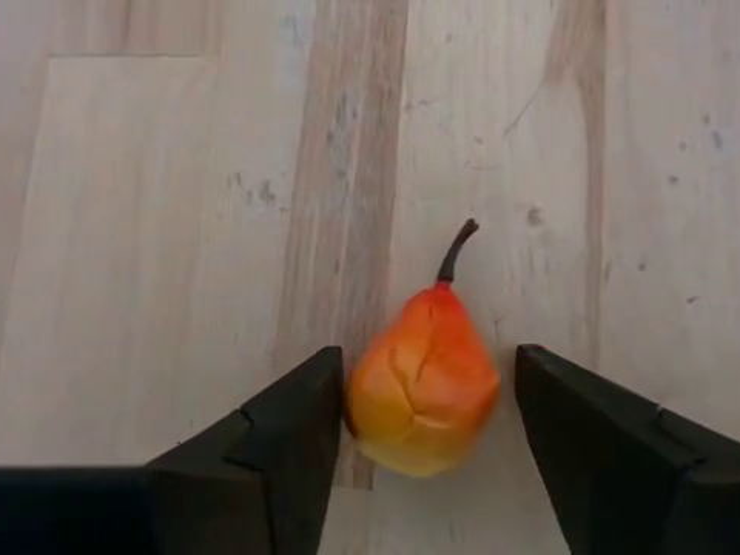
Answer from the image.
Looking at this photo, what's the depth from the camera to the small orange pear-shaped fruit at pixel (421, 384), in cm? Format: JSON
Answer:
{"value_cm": 9}
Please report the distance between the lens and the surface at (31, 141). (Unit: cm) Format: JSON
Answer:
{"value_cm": 12}
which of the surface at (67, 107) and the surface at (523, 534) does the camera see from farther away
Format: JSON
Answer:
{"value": "surface at (67, 107)"}
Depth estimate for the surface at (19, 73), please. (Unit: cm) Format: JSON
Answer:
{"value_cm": 13}
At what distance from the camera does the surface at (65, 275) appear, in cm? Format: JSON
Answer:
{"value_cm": 12}
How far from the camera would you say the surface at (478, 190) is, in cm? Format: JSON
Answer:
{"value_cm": 11}
